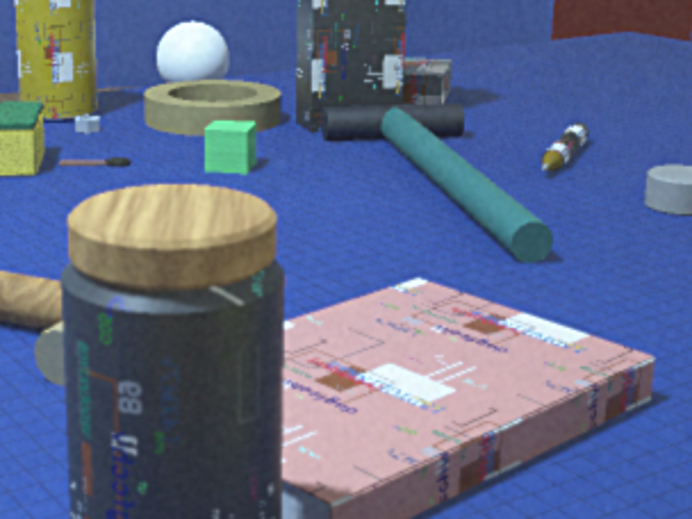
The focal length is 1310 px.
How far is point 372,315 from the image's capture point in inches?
24.38

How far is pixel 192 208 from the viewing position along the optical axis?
392mm

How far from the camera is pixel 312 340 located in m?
0.587

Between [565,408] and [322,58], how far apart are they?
0.563 meters

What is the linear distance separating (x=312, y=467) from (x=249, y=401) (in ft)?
0.312

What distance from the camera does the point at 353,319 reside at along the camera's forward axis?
613mm

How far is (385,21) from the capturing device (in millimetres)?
1057

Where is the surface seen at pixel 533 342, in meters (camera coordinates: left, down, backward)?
(-0.083, 0.037, -0.594)

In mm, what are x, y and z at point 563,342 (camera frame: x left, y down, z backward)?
(-96, 37, -595)

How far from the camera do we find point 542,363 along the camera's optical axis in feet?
1.876

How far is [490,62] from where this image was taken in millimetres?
1392

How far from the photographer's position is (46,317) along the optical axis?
62.5 cm

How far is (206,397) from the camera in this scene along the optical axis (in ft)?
1.230

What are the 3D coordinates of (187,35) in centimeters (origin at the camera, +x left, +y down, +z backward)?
(14.2, -20.1, -116.4)
